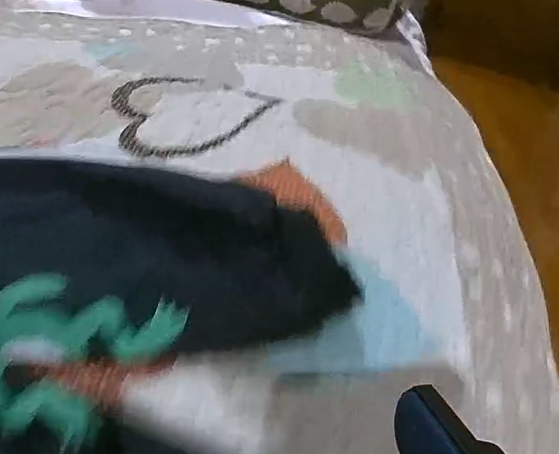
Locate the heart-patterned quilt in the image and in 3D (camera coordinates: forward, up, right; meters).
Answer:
(51, 87), at (0.362, 0.114, -0.180)

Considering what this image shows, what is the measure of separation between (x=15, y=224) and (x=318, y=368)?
0.560 feet

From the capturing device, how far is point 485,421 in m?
0.22

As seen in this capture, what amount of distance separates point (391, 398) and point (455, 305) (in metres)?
0.07

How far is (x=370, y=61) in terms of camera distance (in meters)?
0.48

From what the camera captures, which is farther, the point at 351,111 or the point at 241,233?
the point at 351,111

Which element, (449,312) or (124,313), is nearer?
(124,313)

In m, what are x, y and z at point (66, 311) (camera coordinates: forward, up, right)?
(0.202, -0.037, -0.092)

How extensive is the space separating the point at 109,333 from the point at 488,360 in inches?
7.55

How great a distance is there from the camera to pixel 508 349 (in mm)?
259

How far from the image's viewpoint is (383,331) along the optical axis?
0.794 feet

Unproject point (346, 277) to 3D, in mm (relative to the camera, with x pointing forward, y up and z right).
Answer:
(230, -23, 31)

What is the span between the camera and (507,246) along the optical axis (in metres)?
0.33

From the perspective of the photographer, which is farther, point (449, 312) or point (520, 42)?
point (520, 42)

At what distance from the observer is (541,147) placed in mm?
1715

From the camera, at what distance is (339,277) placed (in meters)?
0.23

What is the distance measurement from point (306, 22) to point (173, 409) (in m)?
0.48

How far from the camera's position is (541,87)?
2233mm
